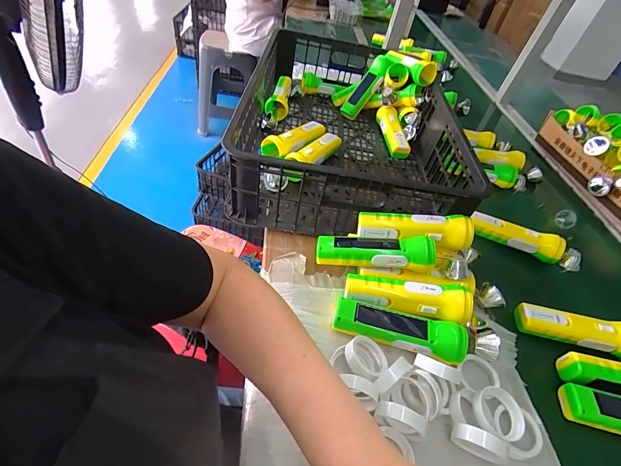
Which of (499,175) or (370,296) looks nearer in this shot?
(370,296)

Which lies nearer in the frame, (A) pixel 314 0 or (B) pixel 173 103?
(A) pixel 314 0

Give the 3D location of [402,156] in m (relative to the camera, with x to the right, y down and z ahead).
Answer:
(0.189, -0.158, 0.676)

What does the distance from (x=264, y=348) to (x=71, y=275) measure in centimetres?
14.4

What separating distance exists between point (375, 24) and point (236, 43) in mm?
502

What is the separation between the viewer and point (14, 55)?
2.034 feet

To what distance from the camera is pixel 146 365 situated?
7.91 inches

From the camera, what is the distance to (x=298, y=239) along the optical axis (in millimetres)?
521

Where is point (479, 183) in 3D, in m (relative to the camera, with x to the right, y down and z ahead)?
(0.236, -0.069, 0.456)

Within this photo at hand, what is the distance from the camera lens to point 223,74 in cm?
156.0

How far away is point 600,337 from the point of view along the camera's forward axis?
0.427 m

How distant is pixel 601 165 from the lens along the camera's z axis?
62.5 centimetres

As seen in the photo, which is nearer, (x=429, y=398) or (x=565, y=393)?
(x=429, y=398)

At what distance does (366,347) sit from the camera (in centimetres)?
40.7

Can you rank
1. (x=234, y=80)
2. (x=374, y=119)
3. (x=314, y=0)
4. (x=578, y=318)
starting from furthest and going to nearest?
(x=234, y=80) → (x=314, y=0) → (x=374, y=119) → (x=578, y=318)

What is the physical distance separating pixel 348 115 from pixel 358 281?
17.68 inches

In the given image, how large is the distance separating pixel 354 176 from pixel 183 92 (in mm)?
1630

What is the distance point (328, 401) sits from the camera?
235mm

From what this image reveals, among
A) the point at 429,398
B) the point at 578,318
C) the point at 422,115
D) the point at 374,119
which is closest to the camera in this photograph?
the point at 429,398

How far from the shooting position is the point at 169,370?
21.4cm

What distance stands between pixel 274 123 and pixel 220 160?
2.448 ft

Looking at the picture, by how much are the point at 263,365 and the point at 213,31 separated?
1.396m

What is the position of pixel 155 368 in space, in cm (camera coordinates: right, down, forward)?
(-9.7, 8.4, 20.4)
